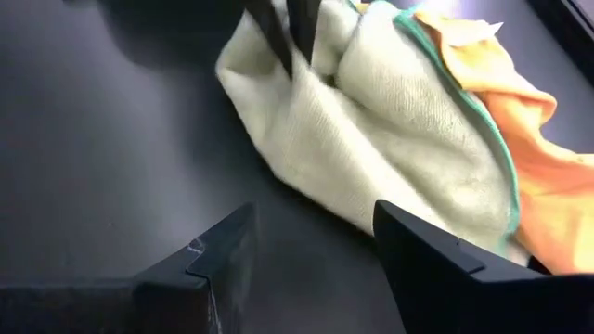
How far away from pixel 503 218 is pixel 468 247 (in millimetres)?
166

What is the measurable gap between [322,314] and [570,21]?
0.417m

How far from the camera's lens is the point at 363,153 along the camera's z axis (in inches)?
7.71

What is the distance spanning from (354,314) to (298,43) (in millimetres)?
190

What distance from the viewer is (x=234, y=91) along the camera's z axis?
0.216 m

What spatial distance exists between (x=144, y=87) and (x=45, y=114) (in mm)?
73

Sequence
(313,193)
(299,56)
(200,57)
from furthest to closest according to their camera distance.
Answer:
(200,57), (313,193), (299,56)

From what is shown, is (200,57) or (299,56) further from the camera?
(200,57)

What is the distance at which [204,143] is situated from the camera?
0.789ft

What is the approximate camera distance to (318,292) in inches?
8.66

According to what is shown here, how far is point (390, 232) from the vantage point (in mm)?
96

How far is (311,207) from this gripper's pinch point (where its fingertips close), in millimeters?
129

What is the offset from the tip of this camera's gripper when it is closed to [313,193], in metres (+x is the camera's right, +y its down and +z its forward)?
(0.002, 0.000, 0.102)

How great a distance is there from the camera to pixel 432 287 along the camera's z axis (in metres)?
0.072

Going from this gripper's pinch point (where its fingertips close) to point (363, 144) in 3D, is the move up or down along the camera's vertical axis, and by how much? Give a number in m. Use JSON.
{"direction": "up", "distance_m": 0.034}

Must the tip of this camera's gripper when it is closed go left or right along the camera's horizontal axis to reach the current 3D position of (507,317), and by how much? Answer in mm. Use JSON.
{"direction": "right", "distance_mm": 25}

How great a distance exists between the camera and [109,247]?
208mm

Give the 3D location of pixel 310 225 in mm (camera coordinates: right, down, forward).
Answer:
(11, 45, 233)

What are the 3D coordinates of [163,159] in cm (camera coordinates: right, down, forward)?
(-10.1, -0.6, 23.2)

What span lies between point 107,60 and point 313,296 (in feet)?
0.825

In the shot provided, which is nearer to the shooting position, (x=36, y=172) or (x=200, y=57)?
(x=36, y=172)

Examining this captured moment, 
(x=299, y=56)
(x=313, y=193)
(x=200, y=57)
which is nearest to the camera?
(x=299, y=56)

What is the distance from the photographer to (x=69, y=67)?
0.798 ft

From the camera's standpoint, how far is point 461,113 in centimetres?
19.4

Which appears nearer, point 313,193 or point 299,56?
point 299,56

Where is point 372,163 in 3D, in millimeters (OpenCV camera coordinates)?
(50, -2, 199)

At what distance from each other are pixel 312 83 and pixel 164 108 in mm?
130
